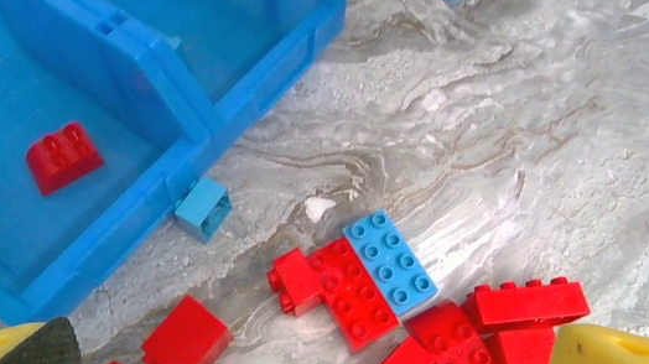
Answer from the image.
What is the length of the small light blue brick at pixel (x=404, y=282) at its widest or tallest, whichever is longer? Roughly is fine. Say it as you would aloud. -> Six centimetres.
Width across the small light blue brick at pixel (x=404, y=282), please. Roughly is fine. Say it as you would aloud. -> Three centimetres.
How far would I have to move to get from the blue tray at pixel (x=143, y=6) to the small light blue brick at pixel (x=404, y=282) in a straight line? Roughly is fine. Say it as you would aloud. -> Thirty-three centimetres.
